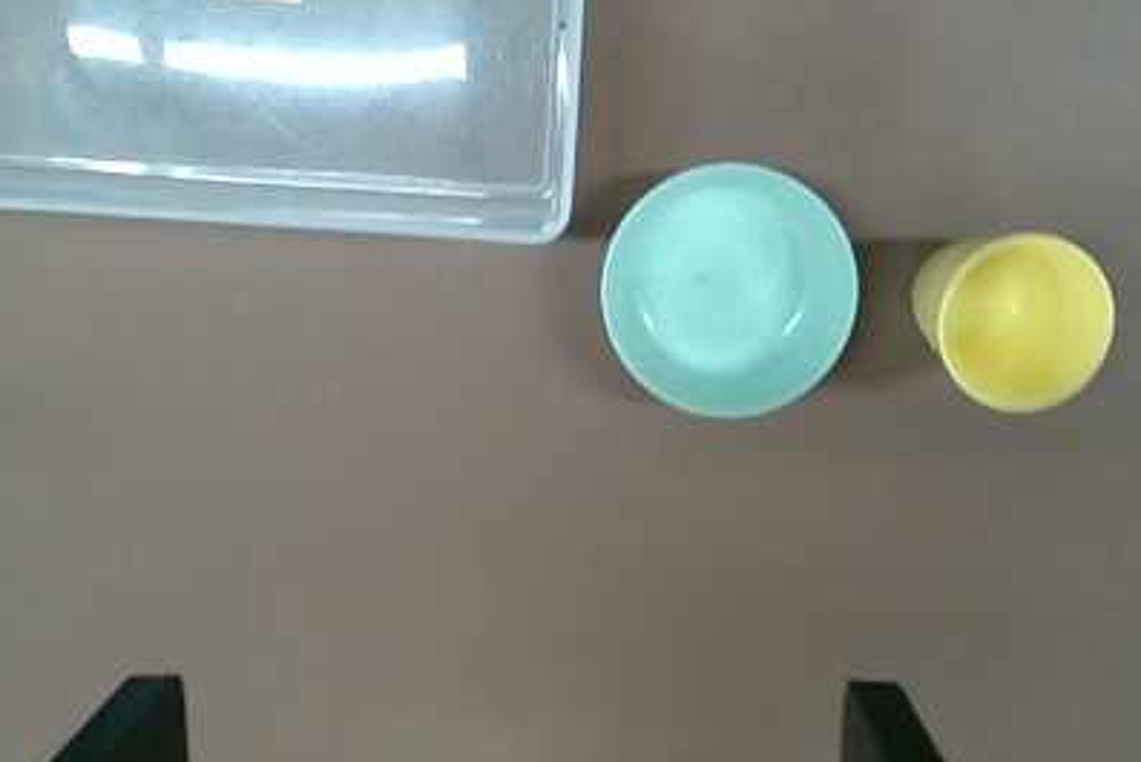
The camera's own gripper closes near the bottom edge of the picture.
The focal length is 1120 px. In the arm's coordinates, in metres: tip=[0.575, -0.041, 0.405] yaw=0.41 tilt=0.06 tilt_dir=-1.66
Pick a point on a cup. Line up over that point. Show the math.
Cup: at (1018, 314)
Where the gripper would land: (586, 336)
Gap right in the image ≈ 0.213 m
Gap up in the image ≈ 0.011 m
Image right, in the arm's axes = (cos(yaw), sin(yaw)) = (cos(0.41), sin(0.41)) = (0.917, 0.399)
Image up, in the arm's axes = (-sin(yaw), cos(yaw)) = (-0.399, 0.917)
Move = gap right × image right + gap up × image up = 0.213 × (0.917, 0.399) + 0.011 × (-0.399, 0.917) = (0.191, 0.095) m
Target = tip + move = (0.575, -0.041) + (0.191, 0.095) = (0.766, 0.054) m
Length of the move = √(0.191² + 0.095²) = 0.213 m
Lined up already (within 0.02 m)? 0.213 ≥ 0.02, so no
